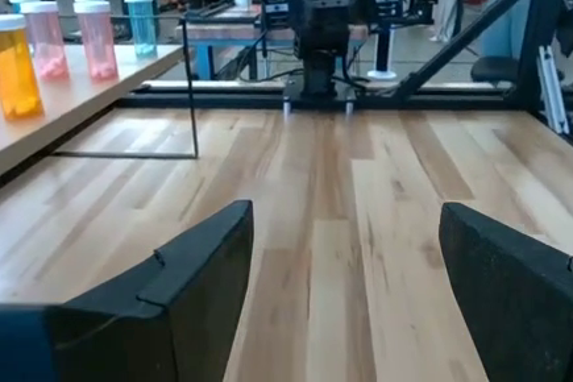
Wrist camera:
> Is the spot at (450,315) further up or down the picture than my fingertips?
down
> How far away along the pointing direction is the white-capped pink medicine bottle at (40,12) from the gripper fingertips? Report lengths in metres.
0.263
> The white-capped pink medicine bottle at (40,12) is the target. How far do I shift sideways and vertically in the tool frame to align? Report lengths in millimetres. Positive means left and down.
236, -42
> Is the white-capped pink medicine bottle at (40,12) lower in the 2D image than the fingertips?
no
